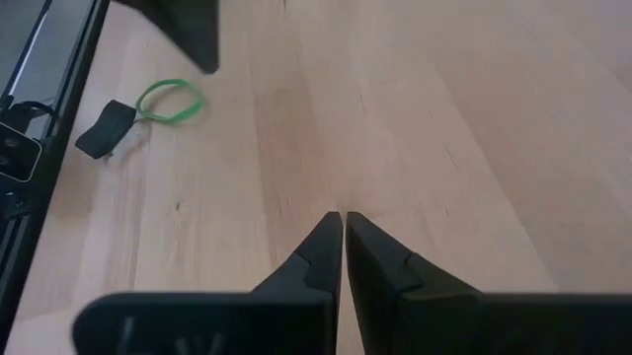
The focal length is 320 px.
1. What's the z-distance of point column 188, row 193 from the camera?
23.6cm.
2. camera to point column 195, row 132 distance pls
26.7cm.
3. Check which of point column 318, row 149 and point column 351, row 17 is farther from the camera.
Point column 351, row 17.
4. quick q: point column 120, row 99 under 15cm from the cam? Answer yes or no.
No.
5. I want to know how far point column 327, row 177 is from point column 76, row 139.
25.1cm.
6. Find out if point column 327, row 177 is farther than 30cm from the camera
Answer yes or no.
No.
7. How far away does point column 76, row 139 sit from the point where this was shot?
30.0cm.
